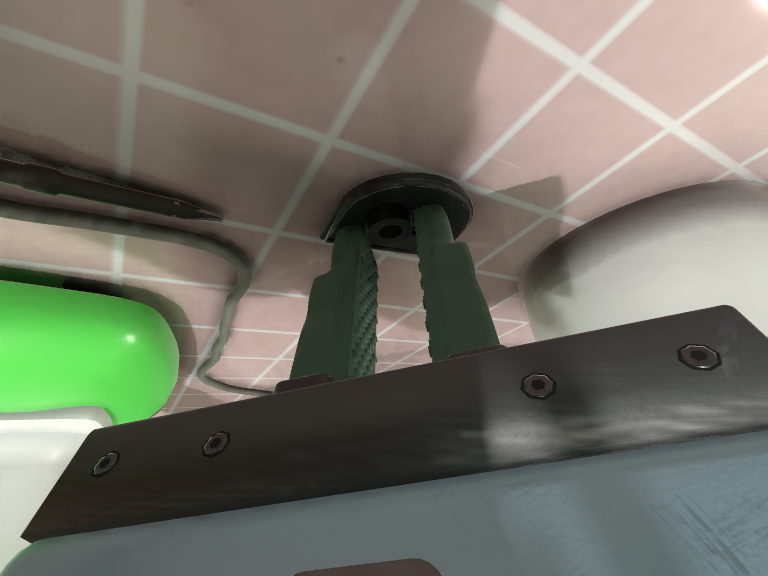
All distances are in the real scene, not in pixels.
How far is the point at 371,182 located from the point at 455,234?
0.153 feet

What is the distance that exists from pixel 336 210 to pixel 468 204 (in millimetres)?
46

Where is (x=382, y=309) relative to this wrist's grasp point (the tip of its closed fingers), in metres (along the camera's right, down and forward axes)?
(-0.005, 0.030, 0.078)

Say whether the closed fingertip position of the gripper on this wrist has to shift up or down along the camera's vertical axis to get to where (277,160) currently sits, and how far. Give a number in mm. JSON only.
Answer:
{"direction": "up", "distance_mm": 19}

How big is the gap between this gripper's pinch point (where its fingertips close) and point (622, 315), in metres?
0.092

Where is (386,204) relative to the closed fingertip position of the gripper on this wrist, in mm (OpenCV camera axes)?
(-3, -10, -12)

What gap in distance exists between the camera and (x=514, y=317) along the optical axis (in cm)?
27.1

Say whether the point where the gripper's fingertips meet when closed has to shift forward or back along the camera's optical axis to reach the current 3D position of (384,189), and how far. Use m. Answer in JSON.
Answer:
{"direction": "back", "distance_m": 0.020}

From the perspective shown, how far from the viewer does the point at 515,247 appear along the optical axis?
7.33 inches

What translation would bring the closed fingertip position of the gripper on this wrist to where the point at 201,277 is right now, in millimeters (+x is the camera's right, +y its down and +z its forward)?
(-80, 13, 21)

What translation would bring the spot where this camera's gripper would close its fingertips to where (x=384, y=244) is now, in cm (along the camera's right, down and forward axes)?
(-0.4, 0.1, 1.1)

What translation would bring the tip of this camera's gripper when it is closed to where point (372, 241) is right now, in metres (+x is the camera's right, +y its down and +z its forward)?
(-0.008, 0.000, 0.008)

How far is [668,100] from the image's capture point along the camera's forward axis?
120 mm

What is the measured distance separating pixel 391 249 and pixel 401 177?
41 millimetres

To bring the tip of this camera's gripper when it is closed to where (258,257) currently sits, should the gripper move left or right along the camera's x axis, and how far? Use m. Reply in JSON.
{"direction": "left", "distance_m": 0.054}

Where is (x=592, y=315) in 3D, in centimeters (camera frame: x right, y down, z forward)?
(8.5, 1.1, 16.8)

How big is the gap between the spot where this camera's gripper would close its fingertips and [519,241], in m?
0.063

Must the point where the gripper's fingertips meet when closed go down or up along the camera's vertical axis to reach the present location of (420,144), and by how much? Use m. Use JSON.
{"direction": "up", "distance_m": 0.024}

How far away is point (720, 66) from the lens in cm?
11.1

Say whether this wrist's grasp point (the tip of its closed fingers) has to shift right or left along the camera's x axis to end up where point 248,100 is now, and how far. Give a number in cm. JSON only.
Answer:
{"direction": "left", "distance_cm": 3.7}
